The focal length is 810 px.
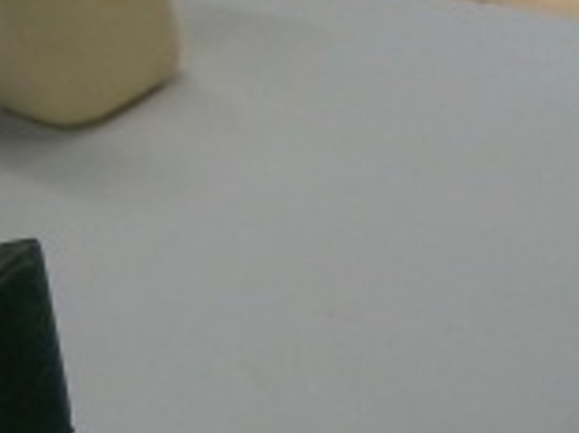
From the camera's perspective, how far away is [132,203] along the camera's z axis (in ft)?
1.114

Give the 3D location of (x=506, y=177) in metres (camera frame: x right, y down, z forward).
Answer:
(0.086, -0.016, 0.317)

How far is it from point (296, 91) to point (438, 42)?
3.37 inches

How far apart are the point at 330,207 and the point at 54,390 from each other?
9.28 inches

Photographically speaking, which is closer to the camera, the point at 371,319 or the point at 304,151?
the point at 371,319

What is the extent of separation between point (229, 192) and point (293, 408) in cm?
12.5

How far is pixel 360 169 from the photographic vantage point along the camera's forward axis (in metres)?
0.338

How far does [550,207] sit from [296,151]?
4.50 inches

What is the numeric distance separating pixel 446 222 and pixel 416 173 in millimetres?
37

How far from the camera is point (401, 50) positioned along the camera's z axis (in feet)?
1.418

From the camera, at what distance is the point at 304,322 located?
26.3cm

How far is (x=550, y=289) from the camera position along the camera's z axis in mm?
258

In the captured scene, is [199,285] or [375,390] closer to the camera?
[375,390]

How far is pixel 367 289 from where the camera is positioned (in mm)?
273

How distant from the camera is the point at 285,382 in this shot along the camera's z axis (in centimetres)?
24.2

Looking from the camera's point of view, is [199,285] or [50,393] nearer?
[50,393]

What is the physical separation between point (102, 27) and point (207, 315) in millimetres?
165

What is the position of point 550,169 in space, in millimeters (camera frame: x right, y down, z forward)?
(105, -19, 317)

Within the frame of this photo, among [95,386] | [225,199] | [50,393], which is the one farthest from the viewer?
[225,199]

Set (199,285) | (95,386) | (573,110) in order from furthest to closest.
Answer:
(573,110) > (199,285) > (95,386)

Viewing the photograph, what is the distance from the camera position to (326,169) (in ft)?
1.120

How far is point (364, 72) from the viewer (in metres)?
0.415

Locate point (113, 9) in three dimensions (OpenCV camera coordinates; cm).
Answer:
(-7.5, -9.0, 38.1)
